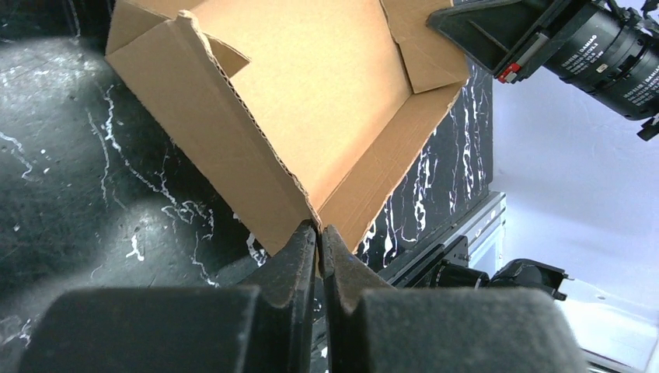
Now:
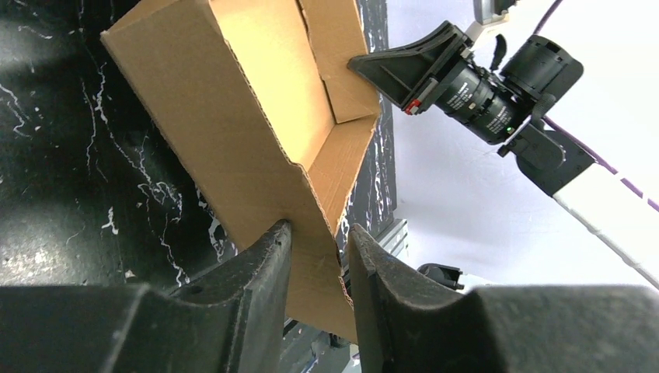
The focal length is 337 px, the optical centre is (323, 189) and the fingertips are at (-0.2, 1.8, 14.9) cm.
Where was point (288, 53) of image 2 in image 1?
[346, 19]
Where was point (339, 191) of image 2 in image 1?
[383, 185]
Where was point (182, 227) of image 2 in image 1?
[215, 243]
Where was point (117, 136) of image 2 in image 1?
[133, 162]
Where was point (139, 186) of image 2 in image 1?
[163, 210]
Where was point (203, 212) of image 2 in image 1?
[239, 224]
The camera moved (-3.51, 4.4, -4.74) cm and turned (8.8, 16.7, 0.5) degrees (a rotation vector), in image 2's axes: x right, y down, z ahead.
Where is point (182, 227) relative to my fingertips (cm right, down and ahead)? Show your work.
Match in image 1: (215, 243)
Lens distortion: small
Without the rotation = (215, 243) rotated by (-8.8, -16.7, -0.5) degrees = (85, 313)
Shift in x = 85 − 182 = -97 px
Pixels from centre = 85 − 323 = -238 px
Depth = (focal length × move right − pixels from centre × move ahead) ÷ shift = (337 × (-3.51) − (-238) × (-4.74)) ÷ (-97) = (-1182.87 − 1128.12) ÷ (-97) = -2310.99 ÷ (-97) = 23.8 cm
Right of the camera = (x − centre x) × depth ÷ focal length = (182 − 323) × 23.8 ÷ 337 = -10.0 cm
Down from the camera = (y − centre y) × depth ÷ focal length = (227 − 189) × 23.8 ÷ 337 = 2.7 cm
From the fingertips = (right, down, depth) − fingertips = (-10.0, 2.7, 23.8) − (-0.2, 1.8, 14.9) = (-9.8, 0.9, 8.9) cm
Between the fingers? no
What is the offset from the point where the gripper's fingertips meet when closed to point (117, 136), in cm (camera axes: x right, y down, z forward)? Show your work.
Match in image 1: (133, 162)
Lens distortion: small
Without the rotation = (133, 162) rotated by (-8.8, -16.7, -0.5) degrees = (-27, 217)
Shift in x = -27 − 117 = -144 px
Pixels from centre = -27 − 323 = -350 px
Depth = (focal length × move right − pixels from centre × move ahead) ÷ shift = (337 × (-3.51) − (-350) × (-4.74)) ÷ (-144) = (-1182.87 − 1659) ÷ (-144) = -2841.87 ÷ (-144) = 19.7 cm
Right of the camera ≈ -12.2 cm
Down from the camera ≈ -3.2 cm
From the fingertips = (right, down, depth) − fingertips = (-12.2, -3.2, 19.7) − (-0.2, 1.8, 14.9) = (-12.0, -5.0, 4.8) cm
Between the fingers? no
